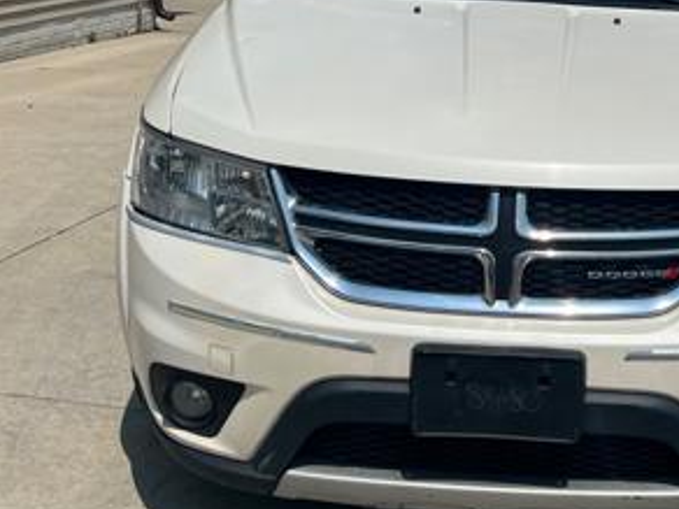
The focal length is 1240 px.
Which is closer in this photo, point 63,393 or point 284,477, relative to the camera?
point 284,477

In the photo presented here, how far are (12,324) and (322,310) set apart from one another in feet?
7.16

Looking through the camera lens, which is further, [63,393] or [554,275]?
[63,393]

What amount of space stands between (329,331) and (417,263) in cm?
22

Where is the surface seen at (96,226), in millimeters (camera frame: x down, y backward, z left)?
(-127, -5563, 1039)

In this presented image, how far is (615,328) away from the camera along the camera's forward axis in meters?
2.45

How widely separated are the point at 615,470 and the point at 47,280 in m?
2.84

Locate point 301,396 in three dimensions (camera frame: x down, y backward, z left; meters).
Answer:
(0.28, -2.56, 0.07)

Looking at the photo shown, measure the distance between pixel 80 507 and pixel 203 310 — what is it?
0.88m

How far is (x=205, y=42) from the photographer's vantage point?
3273mm

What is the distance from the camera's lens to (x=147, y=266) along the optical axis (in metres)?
2.75

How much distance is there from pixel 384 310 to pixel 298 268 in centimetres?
20

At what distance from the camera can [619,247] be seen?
8.08ft

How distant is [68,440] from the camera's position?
3.60 meters

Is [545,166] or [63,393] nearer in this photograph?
[545,166]

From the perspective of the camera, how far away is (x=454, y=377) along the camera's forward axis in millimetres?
2448

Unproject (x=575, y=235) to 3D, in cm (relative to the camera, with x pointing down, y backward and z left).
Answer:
(-4, -246, -47)

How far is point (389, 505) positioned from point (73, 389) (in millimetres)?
1587

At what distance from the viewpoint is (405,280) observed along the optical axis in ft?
8.28

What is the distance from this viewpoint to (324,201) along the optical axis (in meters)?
2.58

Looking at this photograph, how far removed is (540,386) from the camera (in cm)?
243
